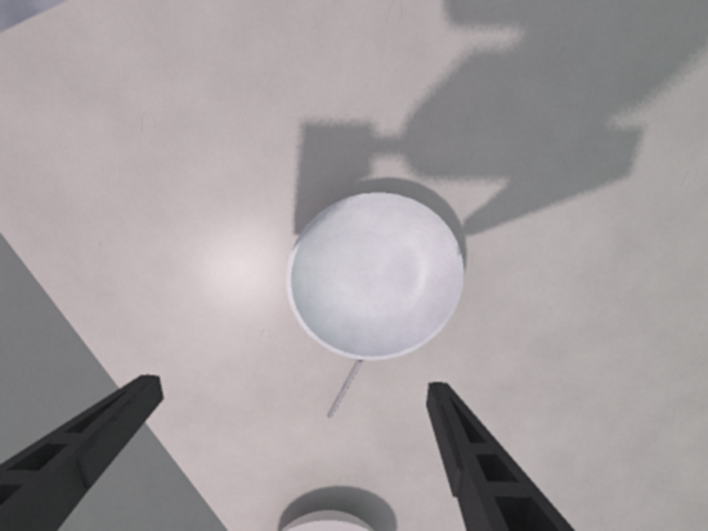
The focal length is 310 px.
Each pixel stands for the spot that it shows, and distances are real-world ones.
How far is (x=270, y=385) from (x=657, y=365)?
0.31 meters

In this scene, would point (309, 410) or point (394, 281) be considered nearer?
point (394, 281)

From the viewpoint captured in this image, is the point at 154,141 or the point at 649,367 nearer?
the point at 154,141

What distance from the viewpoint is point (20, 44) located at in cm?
16.9

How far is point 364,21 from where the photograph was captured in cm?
17.2

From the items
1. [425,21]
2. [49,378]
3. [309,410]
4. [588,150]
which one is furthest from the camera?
[49,378]

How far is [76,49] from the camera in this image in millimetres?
171

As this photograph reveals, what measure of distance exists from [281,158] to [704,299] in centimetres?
32.8

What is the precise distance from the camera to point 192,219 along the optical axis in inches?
7.92

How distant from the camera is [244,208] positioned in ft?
0.66

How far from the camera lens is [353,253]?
20.8cm

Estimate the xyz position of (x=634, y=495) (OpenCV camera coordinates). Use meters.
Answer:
(0.269, 0.221, 0.295)

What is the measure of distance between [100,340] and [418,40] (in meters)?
0.29

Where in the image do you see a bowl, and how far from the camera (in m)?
(375, 275), 0.214 m

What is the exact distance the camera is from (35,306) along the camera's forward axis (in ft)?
1.72

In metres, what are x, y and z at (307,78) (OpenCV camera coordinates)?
(-0.027, -0.109, 0.180)

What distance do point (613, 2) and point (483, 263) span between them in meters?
0.16

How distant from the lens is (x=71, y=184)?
0.630 ft
